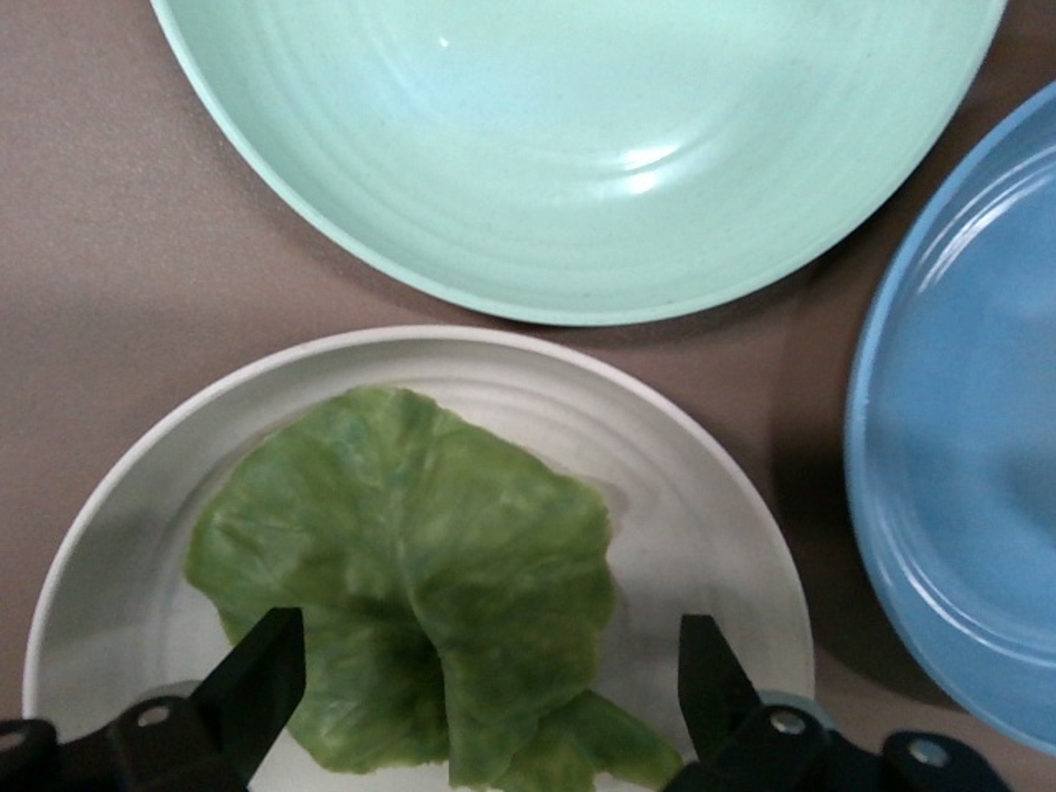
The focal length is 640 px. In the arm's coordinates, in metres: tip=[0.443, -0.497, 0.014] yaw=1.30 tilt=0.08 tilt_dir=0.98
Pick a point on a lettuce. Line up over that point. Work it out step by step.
Lettuce: at (413, 561)
Spot straight below the gripper: (493, 644)
Gap right in the image ≈ -0.019 m
Gap up in the image ≈ 0.022 m
Image right, in the arm's axes = (cos(yaw), sin(yaw)) = (cos(1.30), sin(1.30)) = (0.267, 0.964)
Image up, in the arm's axes = (-sin(yaw), cos(yaw)) = (-0.964, 0.267)
Move = gap right · image right + gap up · image up = -0.019 · (0.267, 0.964) + 0.022 · (-0.964, 0.267) = (-0.026, -0.012) m
Goal = tip + move = (0.443, -0.497) + (-0.026, -0.012) = (0.417, -0.509) m
Distance to move = √((-0.026)² + (-0.012)²) = 0.029 m
Already lined up (within 0.02 m)? 0.029 ≥ 0.02, so no
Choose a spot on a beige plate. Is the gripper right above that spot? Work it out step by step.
Beige plate: at (693, 495)
Spot straight below the gripper: (493, 644)
Gap right in the image ≈ 0.053 m
Gap up in the image ≈ 0.036 m
Image right, in the arm's axes = (cos(yaw), sin(yaw)) = (cos(1.30), sin(1.30)) = (0.267, 0.964)
Image up, in the arm's axes = (-sin(yaw), cos(yaw)) = (-0.964, 0.267)
Move = gap right · image right + gap up · image up = 0.053 · (0.267, 0.964) + 0.036 · (-0.964, 0.267) = (-0.021, 0.061) m
Goal = tip + move = (0.443, -0.497) + (-0.021, 0.061) = (0.422, -0.436) m
Distance to move = √((-0.021)² + 0.061²) = 0.065 m
Lined up (within 0.02 m)? 0.065 ≥ 0.02, so no
